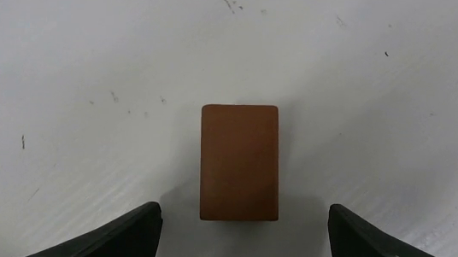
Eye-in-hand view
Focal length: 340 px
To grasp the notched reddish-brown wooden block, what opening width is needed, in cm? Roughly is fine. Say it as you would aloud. Three centimetres
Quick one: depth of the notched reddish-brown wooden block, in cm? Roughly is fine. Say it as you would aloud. Thirteen centimetres
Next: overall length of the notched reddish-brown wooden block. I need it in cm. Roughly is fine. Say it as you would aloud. Four centimetres
